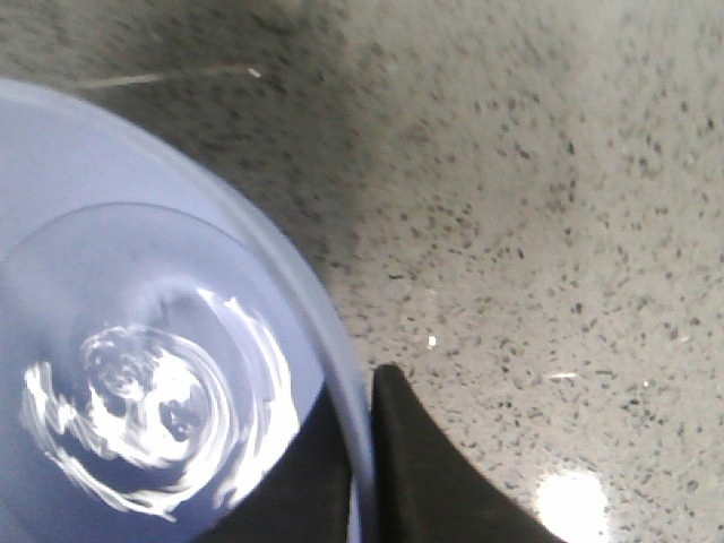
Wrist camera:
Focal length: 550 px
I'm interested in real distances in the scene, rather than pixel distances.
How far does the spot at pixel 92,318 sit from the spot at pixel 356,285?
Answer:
Approximately 7.5 cm
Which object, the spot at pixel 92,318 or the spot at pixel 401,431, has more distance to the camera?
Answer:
The spot at pixel 92,318
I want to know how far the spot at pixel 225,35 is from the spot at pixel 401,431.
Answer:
Approximately 13.4 cm
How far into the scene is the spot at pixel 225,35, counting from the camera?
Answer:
Approximately 16.9 cm
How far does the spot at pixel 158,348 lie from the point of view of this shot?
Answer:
Approximately 15.7 cm
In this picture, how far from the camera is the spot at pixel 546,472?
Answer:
Approximately 16.7 cm
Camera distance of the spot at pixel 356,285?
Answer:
Approximately 16.9 cm
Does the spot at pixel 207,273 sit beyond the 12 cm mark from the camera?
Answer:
Yep
